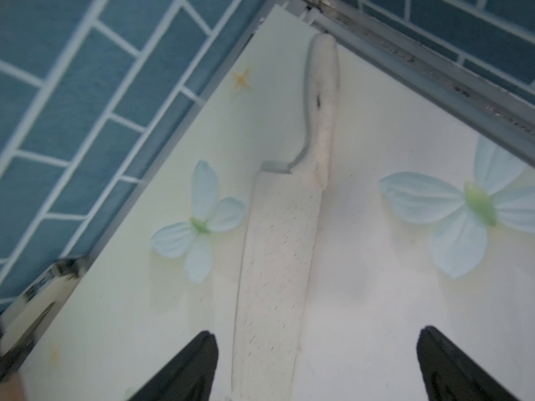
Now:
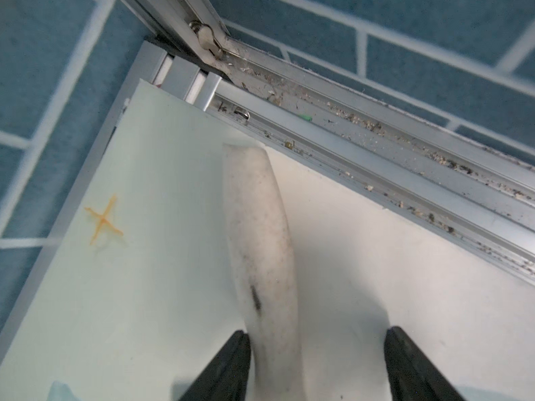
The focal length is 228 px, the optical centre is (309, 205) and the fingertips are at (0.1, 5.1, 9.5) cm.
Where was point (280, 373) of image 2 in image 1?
[322, 140]
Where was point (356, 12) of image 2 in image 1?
out of view
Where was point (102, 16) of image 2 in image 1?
out of view
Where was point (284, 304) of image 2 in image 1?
[331, 108]
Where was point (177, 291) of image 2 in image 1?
[273, 117]
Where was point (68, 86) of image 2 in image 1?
[235, 4]
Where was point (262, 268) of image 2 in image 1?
[324, 88]
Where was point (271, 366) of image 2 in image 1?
[319, 135]
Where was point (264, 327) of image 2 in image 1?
[319, 115]
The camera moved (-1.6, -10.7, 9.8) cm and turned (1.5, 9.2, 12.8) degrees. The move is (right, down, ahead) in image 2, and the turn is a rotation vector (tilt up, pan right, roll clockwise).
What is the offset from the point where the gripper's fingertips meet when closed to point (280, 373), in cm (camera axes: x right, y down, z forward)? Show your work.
Match in image 1: (322, 140)
Lens distortion: small, but non-square pixels can throw off triangulation
Estimated depth ~ 8.4 cm
Right of the camera ~ -1.1 cm
Down from the camera ~ 5.8 cm
Offset = (right, down, depth) - fingertips = (-1.1, 5.8, 8.4) - (0.1, 5.1, 9.5) = (-1.2, 0.7, -1.1) cm
Between the fingers? yes
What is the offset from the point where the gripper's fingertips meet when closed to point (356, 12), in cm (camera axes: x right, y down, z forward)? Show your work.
Match in image 1: out of view, so can't triangulate
Estimated depth ~ 11.1 cm
Right of the camera ~ 2.3 cm
Down from the camera ~ -8.8 cm
Offset = (right, down, depth) - fingertips = (2.3, -8.8, 11.1) - (0.1, 5.1, 9.5) = (2.2, -13.9, 1.6) cm
Between the fingers? no
